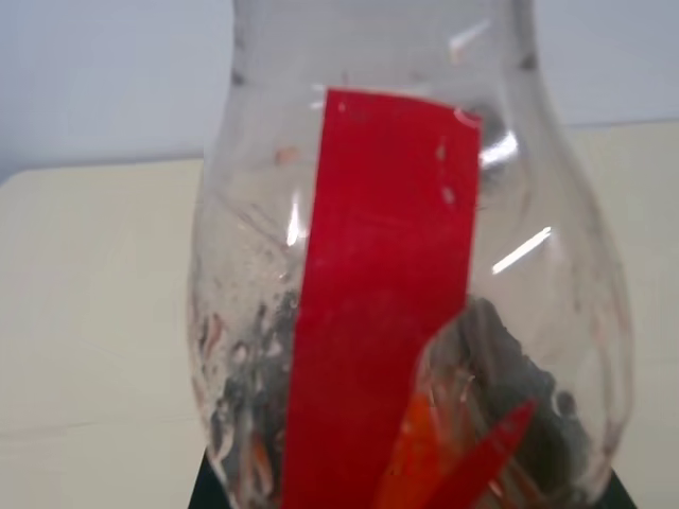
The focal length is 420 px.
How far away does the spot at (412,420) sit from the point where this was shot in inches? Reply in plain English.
About 3.0 inches from the camera.
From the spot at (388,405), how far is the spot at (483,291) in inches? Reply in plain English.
Roughly 4.1 inches.
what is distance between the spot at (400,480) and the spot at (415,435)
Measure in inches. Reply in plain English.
Roughly 0.5 inches.
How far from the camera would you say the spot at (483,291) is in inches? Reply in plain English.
It's 6.8 inches away.
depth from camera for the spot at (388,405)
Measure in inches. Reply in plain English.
3.2 inches or so.
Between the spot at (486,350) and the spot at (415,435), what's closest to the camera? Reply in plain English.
The spot at (415,435).
